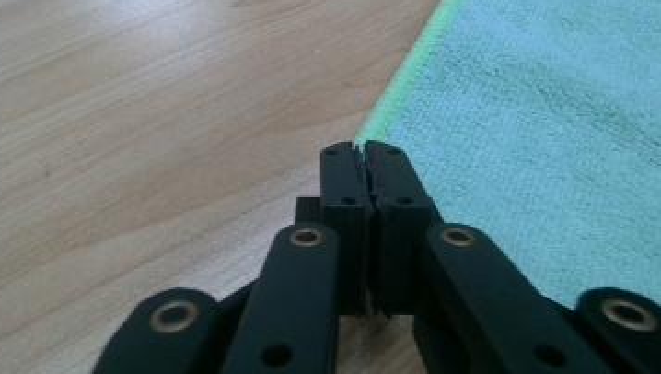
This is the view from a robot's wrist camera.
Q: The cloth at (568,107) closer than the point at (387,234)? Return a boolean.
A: False
